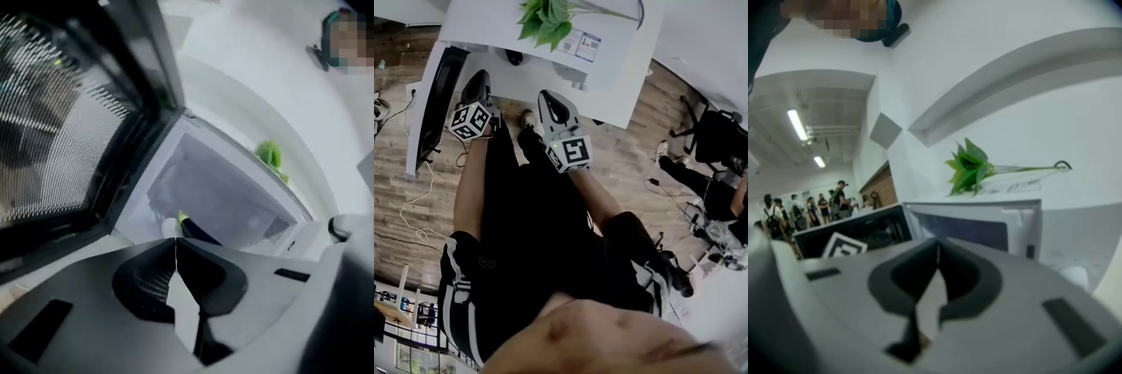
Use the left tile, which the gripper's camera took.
how far away is the spot at (145, 140) from the camera in this shot
I need it in centimeters. Tell me briefly. -> Looks like 11.2 centimeters.
Estimate the true distance between the spot at (199, 246) and the spot at (83, 194). I need it in centimeters. Tell me briefly. -> Around 12.4 centimeters.
distance camera the spot at (104, 138)
I need it in centimeters. Tell me briefly. -> Around 7.6 centimeters.
